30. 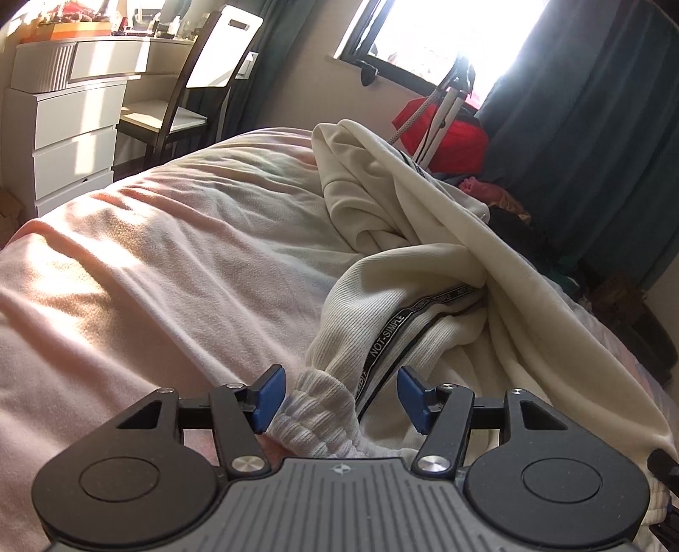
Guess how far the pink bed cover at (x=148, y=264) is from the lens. 19.3 cm
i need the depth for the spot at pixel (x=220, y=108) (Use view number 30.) 120.7 cm
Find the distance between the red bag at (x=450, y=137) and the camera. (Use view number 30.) 110.1 cm
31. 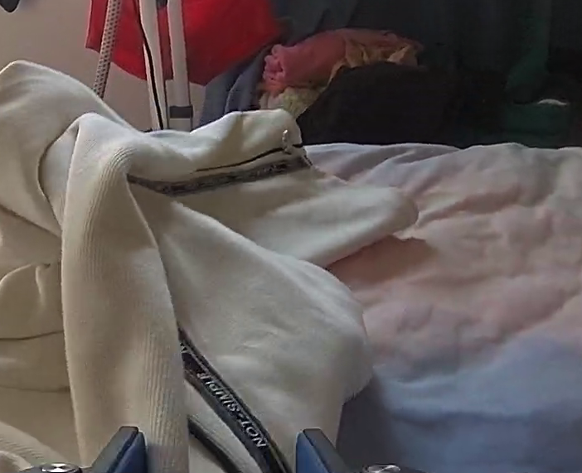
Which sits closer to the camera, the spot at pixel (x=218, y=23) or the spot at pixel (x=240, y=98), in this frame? the spot at pixel (x=218, y=23)
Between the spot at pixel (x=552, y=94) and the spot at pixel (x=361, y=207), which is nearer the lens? the spot at pixel (x=361, y=207)
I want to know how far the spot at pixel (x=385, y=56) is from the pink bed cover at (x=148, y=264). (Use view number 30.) 178.6 cm
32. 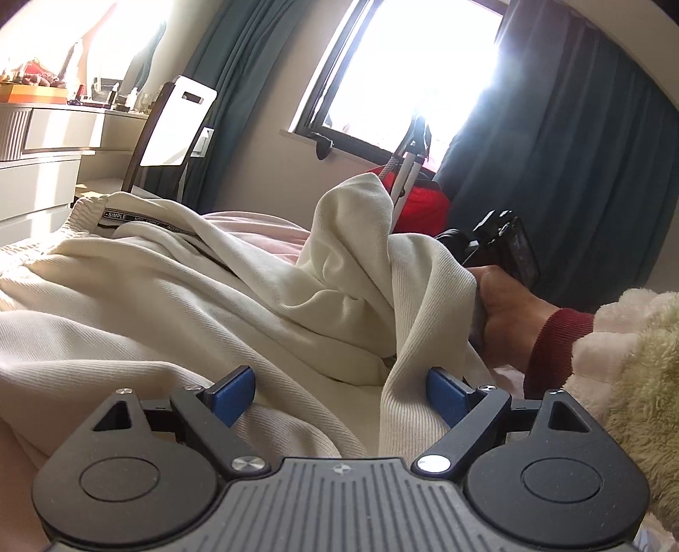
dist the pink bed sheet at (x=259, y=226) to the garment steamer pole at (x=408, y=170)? 66.2 cm
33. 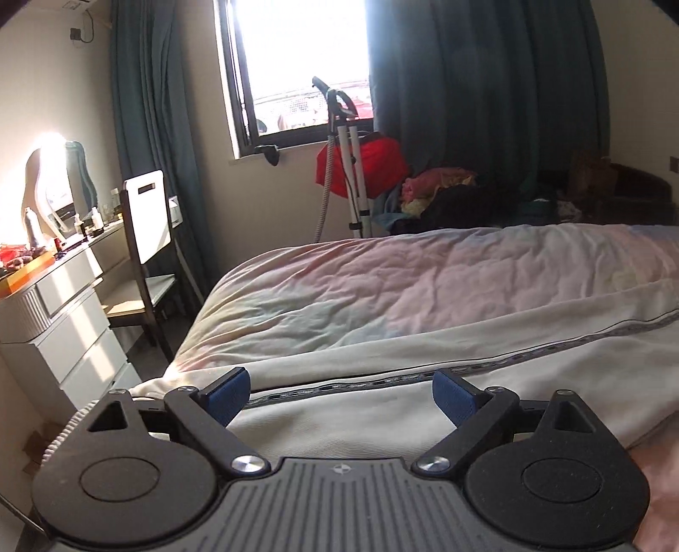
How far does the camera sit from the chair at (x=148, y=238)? 112.2 cm
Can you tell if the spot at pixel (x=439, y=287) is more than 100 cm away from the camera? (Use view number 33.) no
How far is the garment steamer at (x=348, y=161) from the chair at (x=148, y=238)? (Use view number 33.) 86.6 cm
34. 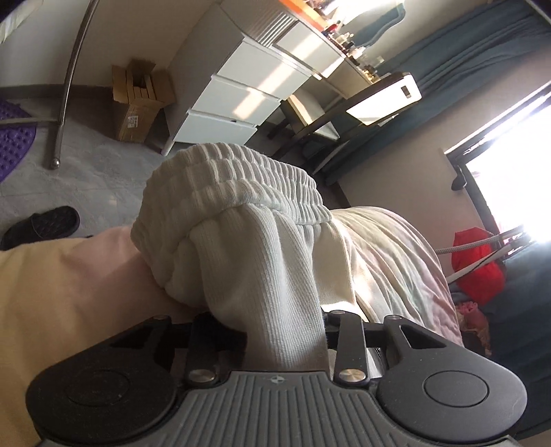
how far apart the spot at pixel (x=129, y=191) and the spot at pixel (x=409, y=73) 118.7 cm
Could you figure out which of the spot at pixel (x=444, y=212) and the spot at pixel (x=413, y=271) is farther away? the spot at pixel (x=444, y=212)
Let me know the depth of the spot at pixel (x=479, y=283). 100.4 cm
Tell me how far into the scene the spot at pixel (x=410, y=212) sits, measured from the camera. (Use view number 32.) 119.7 cm
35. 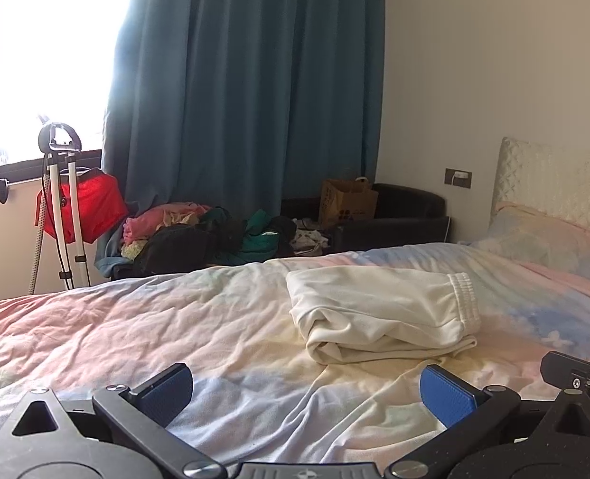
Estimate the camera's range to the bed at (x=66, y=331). 52.5 cm
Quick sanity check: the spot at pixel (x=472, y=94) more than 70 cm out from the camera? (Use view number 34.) yes
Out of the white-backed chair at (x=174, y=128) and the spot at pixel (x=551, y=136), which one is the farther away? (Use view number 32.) the spot at pixel (x=551, y=136)
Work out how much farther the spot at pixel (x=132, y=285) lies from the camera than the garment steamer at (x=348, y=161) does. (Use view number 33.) 27.8 cm
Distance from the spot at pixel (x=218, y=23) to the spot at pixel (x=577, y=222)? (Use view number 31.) 92.0 cm
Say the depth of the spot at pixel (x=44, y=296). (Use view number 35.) 60.9 cm
